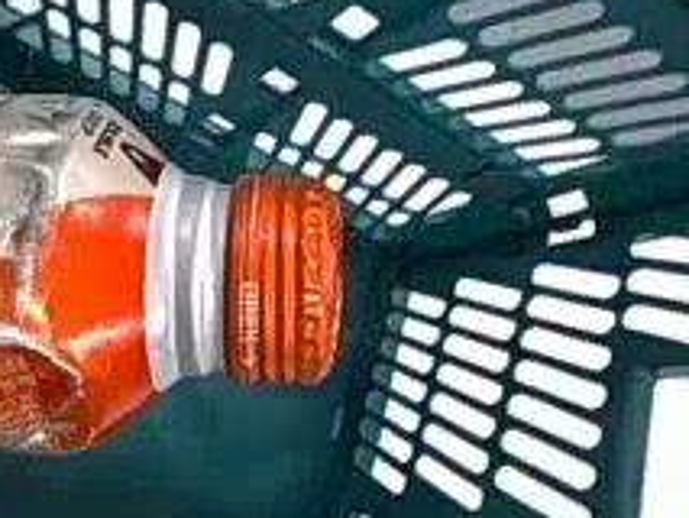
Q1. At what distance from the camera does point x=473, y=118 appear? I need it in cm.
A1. The depth is 25.7 cm.

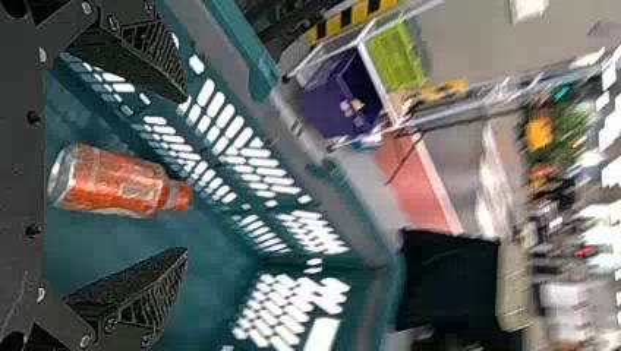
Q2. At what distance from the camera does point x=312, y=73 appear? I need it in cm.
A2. The depth is 199.2 cm.

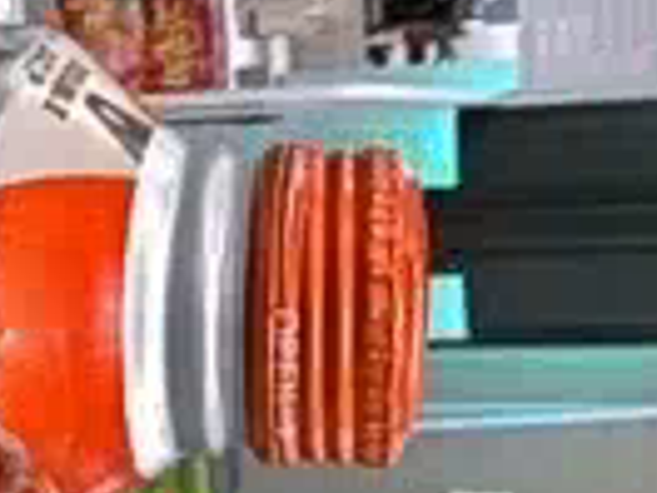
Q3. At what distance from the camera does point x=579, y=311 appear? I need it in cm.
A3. The depth is 145.1 cm.

